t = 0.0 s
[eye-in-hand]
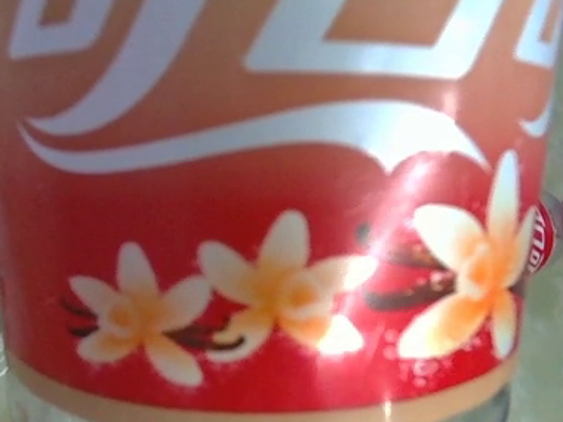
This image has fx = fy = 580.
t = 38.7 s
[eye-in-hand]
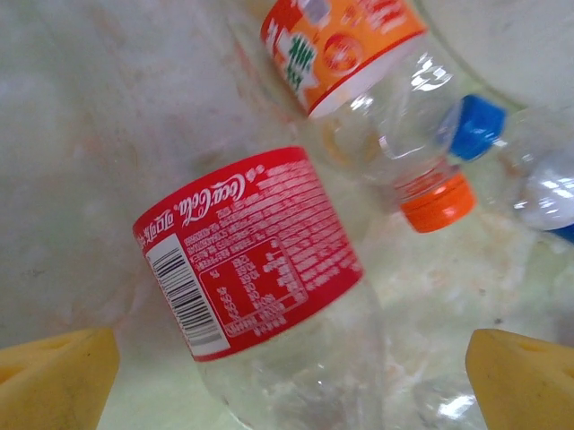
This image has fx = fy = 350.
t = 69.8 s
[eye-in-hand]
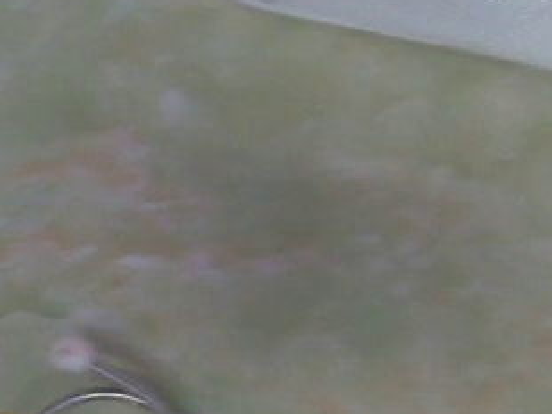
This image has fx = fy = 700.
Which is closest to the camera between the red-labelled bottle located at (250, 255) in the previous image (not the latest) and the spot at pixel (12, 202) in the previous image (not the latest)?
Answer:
the red-labelled bottle located at (250, 255) in the previous image (not the latest)
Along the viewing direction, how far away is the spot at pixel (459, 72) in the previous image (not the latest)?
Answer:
about 22.0 cm
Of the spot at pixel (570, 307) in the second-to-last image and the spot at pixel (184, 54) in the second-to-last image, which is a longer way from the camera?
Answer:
the spot at pixel (570, 307) in the second-to-last image
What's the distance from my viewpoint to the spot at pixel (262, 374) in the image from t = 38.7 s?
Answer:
about 9.6 cm
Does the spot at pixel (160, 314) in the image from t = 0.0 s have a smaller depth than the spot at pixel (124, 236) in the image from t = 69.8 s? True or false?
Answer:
true
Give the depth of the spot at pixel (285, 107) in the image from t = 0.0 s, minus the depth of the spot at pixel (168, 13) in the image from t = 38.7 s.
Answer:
-11.2 cm
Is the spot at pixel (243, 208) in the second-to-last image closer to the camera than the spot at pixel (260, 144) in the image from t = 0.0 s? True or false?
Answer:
false
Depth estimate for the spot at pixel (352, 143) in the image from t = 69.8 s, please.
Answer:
about 28.6 cm
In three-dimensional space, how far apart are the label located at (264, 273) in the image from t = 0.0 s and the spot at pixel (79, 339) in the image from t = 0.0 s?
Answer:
about 2.0 cm
